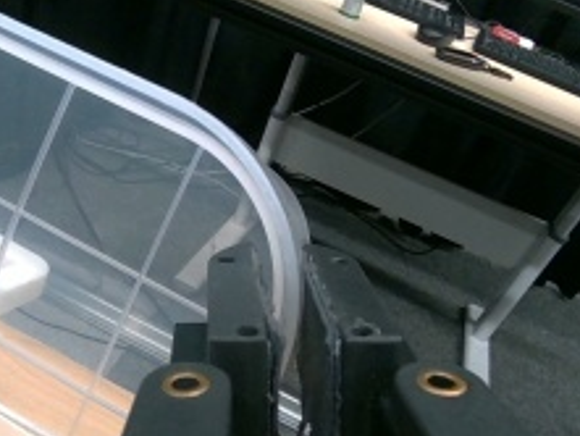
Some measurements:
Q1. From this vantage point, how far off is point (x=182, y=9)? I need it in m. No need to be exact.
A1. 1.8 m

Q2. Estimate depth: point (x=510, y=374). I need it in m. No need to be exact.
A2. 1.6 m

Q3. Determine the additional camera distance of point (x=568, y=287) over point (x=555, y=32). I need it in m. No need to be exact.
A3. 0.6 m

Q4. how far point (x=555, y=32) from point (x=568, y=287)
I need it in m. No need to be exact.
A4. 1.0 m

